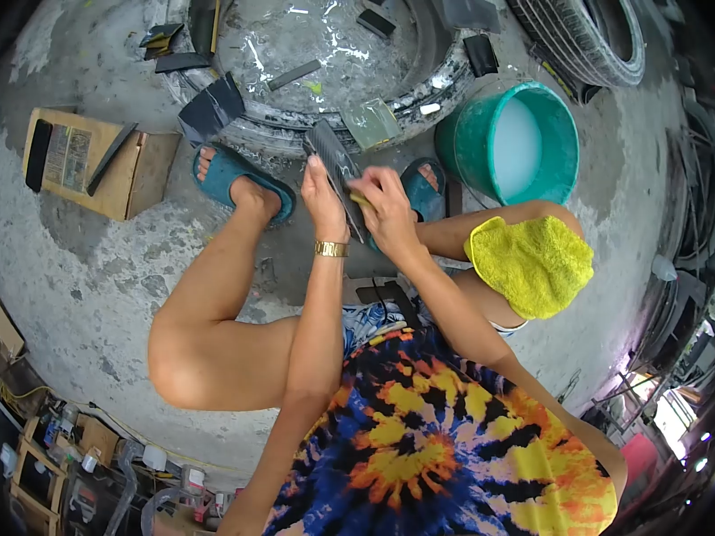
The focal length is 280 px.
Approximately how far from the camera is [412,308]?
473mm

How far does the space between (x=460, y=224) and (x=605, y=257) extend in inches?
47.18

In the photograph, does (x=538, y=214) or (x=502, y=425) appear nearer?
(x=502, y=425)

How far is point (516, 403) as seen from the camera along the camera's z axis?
9.35 inches

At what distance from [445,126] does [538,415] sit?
0.58m

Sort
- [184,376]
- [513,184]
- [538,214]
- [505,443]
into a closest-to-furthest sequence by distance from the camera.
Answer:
[505,443]
[184,376]
[538,214]
[513,184]

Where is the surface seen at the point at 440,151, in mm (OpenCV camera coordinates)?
(201, -280, 602)

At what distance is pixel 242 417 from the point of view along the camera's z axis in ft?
3.14

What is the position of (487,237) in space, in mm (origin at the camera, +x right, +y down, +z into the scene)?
(181, -42, 351)

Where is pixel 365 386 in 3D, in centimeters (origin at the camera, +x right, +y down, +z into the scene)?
(1.0, 14.6, 31.7)

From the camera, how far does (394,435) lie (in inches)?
9.18

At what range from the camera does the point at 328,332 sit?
1.201 feet

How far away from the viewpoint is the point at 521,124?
511 mm

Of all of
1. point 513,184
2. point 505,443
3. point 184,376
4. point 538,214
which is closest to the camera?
point 505,443

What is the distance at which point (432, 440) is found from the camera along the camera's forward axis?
0.20 meters

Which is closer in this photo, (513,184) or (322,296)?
(322,296)

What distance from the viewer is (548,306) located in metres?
0.32

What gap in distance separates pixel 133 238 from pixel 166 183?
0.632 feet

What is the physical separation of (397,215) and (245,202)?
301mm

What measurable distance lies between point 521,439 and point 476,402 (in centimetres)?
6.4

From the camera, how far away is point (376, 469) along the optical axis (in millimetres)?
205

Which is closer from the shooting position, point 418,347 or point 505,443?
point 505,443

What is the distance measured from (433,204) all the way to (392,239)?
32.3cm
